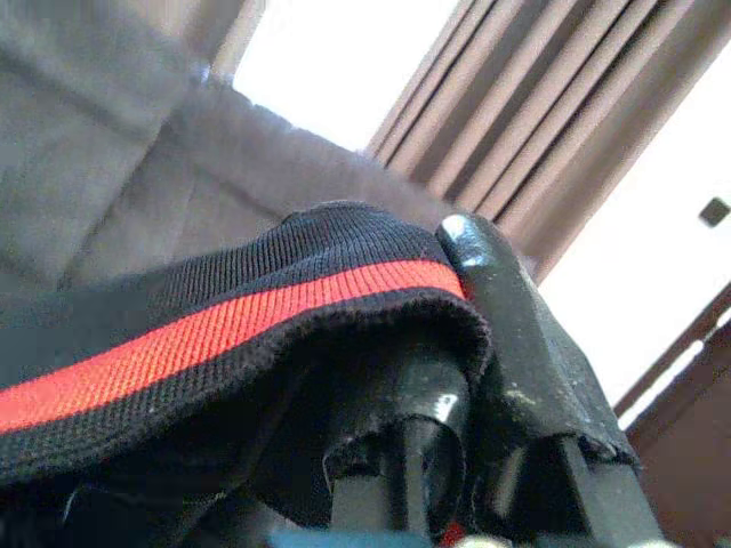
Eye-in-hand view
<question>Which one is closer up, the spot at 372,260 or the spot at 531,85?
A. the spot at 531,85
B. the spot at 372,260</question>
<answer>B</answer>
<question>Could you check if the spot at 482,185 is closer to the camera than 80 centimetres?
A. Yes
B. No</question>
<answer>B</answer>
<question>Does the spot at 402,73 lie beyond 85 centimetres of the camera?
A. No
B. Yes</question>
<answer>B</answer>
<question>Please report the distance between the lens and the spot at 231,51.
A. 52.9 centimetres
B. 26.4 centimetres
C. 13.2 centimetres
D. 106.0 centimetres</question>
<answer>D</answer>
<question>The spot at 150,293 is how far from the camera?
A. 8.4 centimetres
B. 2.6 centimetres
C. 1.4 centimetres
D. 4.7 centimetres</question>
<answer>A</answer>
